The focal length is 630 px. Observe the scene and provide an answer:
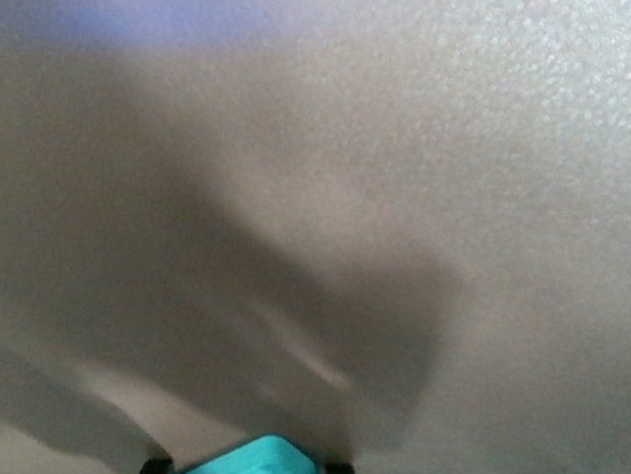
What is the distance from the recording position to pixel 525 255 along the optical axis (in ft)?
0.367

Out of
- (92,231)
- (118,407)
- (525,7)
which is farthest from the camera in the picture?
(118,407)

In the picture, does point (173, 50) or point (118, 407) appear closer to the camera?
point (173, 50)

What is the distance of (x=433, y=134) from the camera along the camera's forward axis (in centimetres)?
9.9

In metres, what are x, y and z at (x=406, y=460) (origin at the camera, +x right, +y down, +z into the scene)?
(0.022, 0.053, 0.147)

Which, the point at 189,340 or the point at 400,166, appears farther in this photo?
the point at 189,340

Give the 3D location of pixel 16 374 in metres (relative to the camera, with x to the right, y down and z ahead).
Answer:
(-0.064, 0.030, 0.129)

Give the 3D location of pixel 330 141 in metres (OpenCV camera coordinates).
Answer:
(0.002, -0.015, 0.099)

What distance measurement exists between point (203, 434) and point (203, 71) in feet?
0.281

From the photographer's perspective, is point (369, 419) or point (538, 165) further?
point (369, 419)

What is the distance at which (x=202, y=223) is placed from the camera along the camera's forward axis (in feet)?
0.353

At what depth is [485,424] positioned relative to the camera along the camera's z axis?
13.9cm

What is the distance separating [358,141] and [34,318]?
0.238 ft

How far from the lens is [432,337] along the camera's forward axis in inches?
4.86

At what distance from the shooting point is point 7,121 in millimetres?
96

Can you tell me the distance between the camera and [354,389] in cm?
13.2

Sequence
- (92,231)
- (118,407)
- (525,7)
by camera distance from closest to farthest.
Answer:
(525,7) < (92,231) < (118,407)

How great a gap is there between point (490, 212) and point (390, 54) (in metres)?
0.033

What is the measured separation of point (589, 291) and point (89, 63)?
0.310ft

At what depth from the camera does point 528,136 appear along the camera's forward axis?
0.099 meters

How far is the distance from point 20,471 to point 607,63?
154mm

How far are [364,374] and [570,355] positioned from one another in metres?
0.042

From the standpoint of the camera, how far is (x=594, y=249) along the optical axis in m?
0.111
